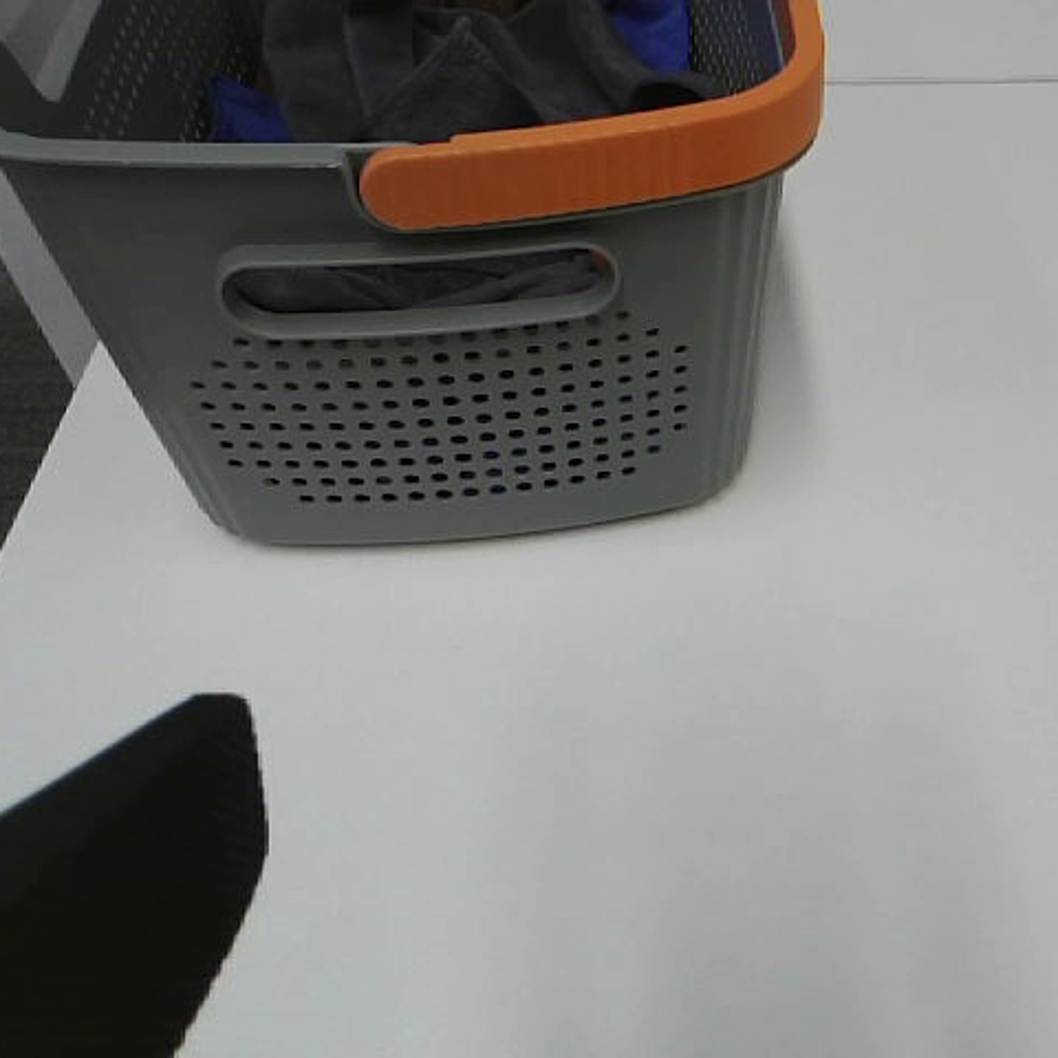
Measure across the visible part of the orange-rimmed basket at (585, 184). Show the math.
Actual size ~ 22.1 cm
Opposite edges: (65, 272), (765, 272)
Size in pixels = 765 - 65 = 700 px
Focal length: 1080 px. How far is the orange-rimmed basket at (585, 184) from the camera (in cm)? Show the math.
Depth = focal length * actual size / size in pixels = 1080 * 22.1 / 700 = 34.1 cm
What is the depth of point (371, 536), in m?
0.439
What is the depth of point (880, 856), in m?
0.367
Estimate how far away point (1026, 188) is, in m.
0.628
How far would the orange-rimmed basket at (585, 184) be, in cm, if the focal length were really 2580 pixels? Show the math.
Depth = focal length * actual size / size in pixels = 2580 * 22.1 / 700 = 81.5 cm
